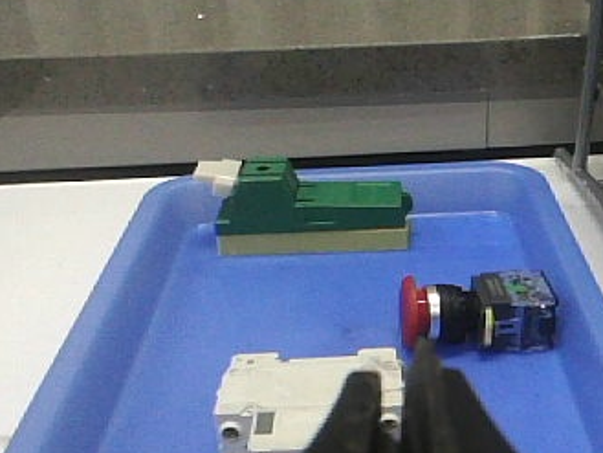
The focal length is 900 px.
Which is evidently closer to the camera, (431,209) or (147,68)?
(431,209)

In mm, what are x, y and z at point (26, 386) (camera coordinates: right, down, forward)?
(-134, 79, 465)

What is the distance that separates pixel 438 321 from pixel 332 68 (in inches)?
11.19

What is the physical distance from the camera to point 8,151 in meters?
0.711

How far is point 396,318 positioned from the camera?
0.487 meters

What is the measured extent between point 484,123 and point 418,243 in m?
0.165

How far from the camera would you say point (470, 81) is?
26.33 inches

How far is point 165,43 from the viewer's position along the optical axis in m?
0.698

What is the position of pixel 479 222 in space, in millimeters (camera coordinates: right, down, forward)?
(117, -2, 582)

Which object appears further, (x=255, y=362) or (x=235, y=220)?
(x=235, y=220)

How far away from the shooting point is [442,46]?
2.157ft

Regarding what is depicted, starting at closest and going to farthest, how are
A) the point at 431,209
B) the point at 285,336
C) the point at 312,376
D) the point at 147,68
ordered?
the point at 312,376, the point at 285,336, the point at 431,209, the point at 147,68

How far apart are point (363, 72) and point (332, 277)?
201mm

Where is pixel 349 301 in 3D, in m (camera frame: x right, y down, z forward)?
(0.027, 0.042, 0.506)

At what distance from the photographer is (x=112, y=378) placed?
444 millimetres

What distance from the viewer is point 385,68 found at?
0.667 meters

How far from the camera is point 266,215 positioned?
0.556 metres

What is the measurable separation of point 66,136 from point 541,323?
1.352 feet

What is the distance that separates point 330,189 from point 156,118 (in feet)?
0.608

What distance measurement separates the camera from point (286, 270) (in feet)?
1.786

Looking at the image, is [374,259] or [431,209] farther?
[431,209]

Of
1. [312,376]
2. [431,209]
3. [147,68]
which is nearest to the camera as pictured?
[312,376]

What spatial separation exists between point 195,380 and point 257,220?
0.135m
